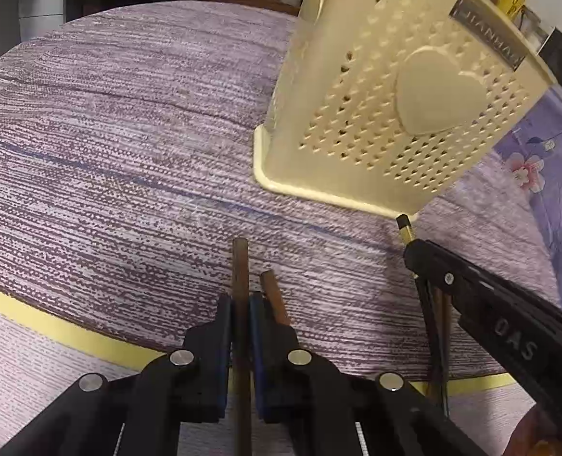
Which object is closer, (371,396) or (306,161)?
(371,396)

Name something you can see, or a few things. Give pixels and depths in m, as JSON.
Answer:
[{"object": "brown wooden chopstick", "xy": [240, 268], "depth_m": 0.132}, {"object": "cream perforated utensil holder", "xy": [393, 105], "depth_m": 0.127}]

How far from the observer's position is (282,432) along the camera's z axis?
0.354ft

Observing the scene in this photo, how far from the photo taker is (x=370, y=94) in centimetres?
12.3

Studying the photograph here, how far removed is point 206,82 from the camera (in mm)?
219

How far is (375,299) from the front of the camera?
0.163 metres

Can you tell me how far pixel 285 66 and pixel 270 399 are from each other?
16.1 cm

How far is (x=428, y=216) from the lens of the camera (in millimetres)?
225

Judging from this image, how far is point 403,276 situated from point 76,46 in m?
0.350

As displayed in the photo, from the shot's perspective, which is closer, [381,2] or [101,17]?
[381,2]

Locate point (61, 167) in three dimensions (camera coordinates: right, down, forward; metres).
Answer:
(-0.126, -0.035, 0.134)

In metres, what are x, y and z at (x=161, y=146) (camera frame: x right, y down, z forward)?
(-0.072, -0.050, 0.165)

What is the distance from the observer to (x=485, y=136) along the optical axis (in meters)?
0.137

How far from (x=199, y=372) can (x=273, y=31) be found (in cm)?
40.8

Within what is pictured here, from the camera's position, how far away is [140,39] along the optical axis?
0.232 meters

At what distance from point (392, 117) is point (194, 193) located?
114 mm

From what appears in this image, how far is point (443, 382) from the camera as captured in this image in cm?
13.6

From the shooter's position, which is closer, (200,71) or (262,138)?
(262,138)
